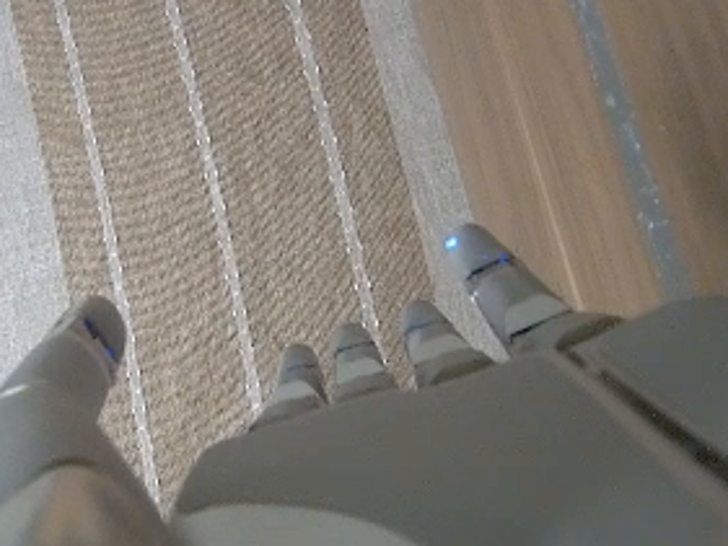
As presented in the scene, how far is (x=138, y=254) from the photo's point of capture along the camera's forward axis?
0.490m

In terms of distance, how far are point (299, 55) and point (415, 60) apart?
0.317 ft

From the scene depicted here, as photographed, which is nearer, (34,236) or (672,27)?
(672,27)

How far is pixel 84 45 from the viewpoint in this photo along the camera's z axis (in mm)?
492

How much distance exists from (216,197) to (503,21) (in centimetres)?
26.2

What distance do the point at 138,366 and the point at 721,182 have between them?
0.421 m

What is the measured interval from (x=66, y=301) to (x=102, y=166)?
0.122 meters

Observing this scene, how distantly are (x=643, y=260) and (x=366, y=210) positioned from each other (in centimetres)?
26.5

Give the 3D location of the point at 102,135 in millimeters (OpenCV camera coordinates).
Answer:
(-242, -120, 491)

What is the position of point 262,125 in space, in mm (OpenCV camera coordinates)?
(-90, -121, 501)

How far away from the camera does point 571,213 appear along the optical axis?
32.5cm

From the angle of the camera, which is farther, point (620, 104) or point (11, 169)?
point (11, 169)

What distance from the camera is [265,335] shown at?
49.6 cm

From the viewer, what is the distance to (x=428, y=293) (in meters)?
0.511

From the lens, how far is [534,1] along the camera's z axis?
29.7 centimetres

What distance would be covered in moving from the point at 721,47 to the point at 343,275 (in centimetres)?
33.6

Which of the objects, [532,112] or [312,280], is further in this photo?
[312,280]

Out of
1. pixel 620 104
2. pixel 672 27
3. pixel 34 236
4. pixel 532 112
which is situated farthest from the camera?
pixel 34 236

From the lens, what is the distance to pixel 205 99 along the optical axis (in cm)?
49.8

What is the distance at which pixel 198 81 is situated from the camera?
19.62 inches

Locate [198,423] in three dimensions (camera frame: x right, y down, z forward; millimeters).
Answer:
(-145, 121, 488)

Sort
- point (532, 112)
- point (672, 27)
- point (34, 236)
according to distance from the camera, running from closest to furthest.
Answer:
point (672, 27) → point (532, 112) → point (34, 236)

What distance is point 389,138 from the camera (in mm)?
510
